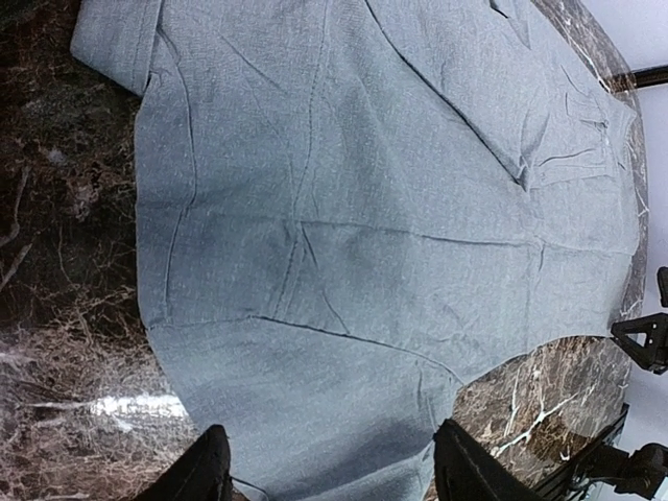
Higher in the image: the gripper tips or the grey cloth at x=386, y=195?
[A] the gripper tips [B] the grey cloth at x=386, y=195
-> [B]
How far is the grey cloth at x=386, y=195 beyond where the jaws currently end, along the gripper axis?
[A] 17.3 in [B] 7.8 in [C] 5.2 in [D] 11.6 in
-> [C]
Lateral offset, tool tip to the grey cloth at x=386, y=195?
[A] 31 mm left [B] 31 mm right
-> [B]
